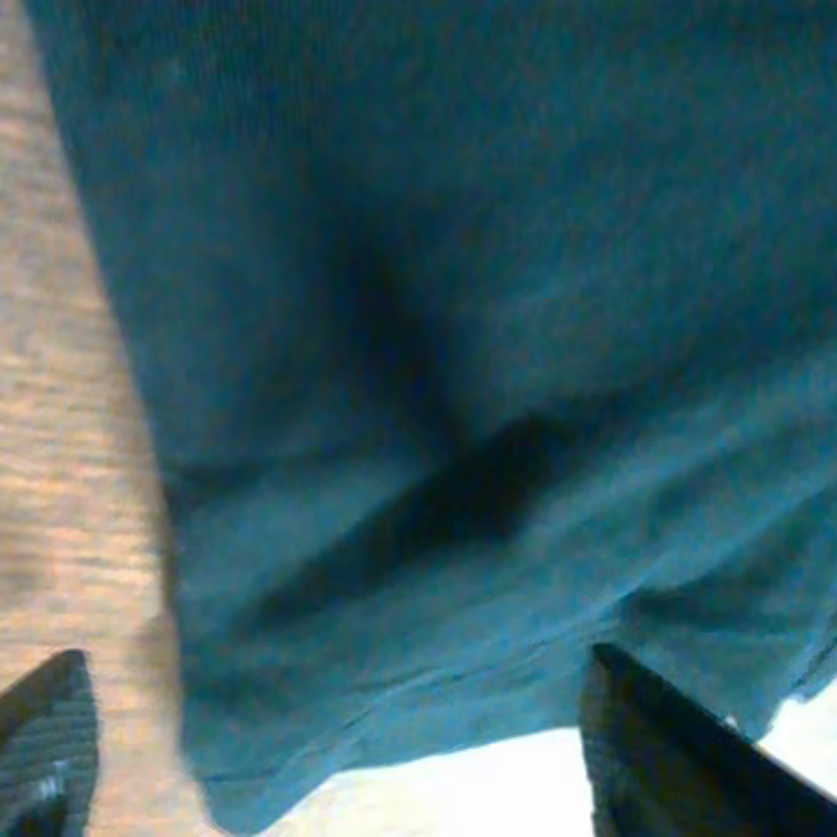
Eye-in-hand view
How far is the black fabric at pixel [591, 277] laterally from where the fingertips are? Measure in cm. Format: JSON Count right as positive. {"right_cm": 2.9}
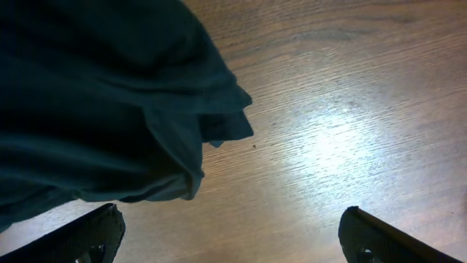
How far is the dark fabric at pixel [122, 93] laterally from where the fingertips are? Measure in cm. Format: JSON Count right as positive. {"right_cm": -8.8}
